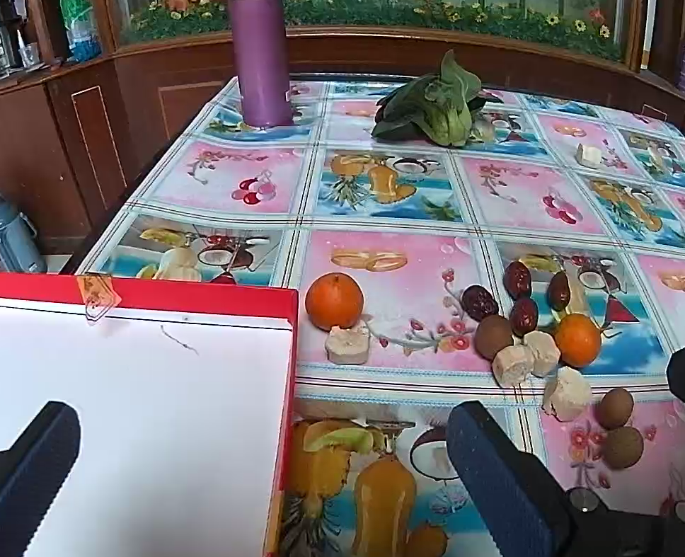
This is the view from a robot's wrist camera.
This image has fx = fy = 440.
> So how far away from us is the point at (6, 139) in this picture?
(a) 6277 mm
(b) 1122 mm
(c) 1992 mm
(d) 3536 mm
(b)
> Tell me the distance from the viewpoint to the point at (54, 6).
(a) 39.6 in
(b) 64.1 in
(a)
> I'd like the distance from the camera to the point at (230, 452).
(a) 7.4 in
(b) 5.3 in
(a)
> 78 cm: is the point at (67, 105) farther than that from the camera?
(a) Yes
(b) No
(a)
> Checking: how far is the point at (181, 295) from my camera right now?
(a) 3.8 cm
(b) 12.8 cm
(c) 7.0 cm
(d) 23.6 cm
(d)
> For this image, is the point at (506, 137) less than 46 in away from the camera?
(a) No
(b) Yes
(b)
